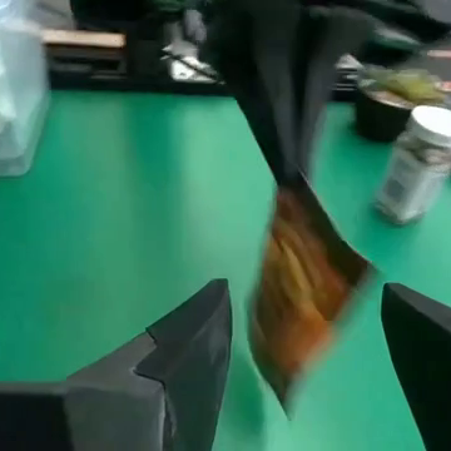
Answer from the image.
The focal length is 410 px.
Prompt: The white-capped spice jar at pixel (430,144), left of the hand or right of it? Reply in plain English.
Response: To grasp the white-capped spice jar at pixel (430,144), the jaws have to slide right.

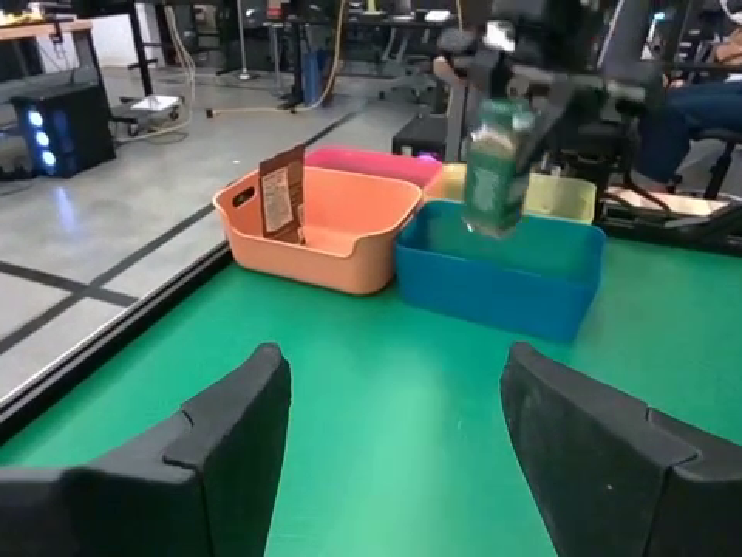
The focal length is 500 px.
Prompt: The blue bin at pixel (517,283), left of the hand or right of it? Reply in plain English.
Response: To grasp the blue bin at pixel (517,283), the jaws have to slide right.

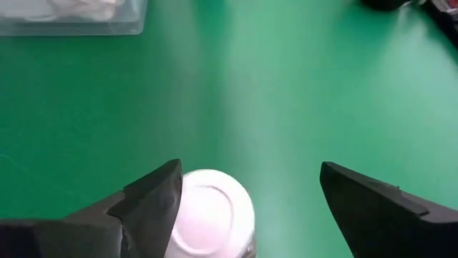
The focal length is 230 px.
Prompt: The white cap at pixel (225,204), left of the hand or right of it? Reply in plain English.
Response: To grasp the white cap at pixel (225,204), the jaws have to slide left.

